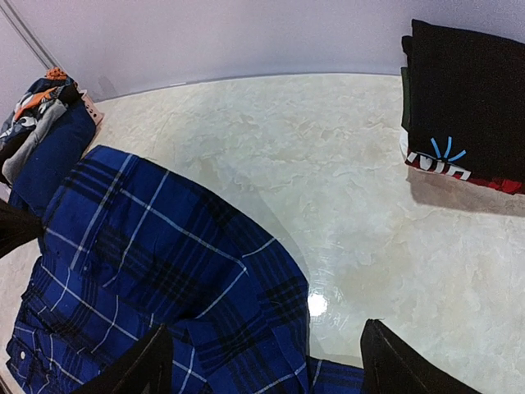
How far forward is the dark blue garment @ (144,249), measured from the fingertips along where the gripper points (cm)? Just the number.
13.3
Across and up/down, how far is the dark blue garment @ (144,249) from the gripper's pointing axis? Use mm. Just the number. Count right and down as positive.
[-110, 57]
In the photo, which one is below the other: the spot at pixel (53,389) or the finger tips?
the spot at pixel (53,389)
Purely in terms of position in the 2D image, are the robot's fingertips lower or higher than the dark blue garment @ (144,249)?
lower
